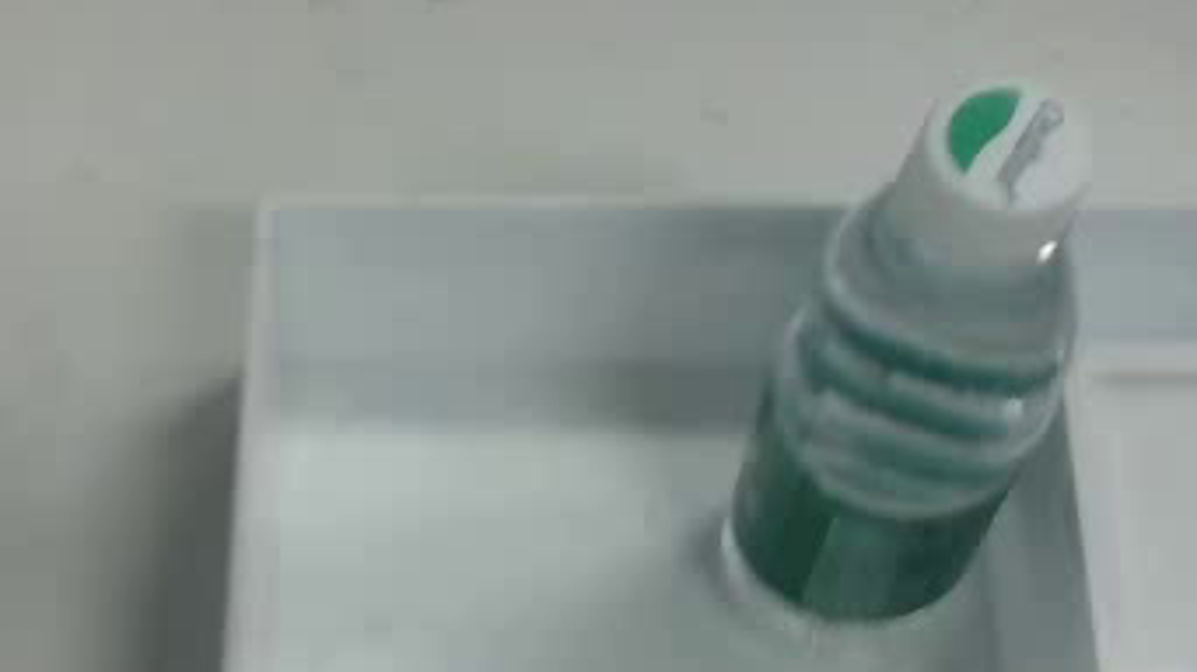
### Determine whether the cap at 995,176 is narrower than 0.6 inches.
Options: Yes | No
No

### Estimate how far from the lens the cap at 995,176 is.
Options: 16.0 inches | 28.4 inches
16.0 inches

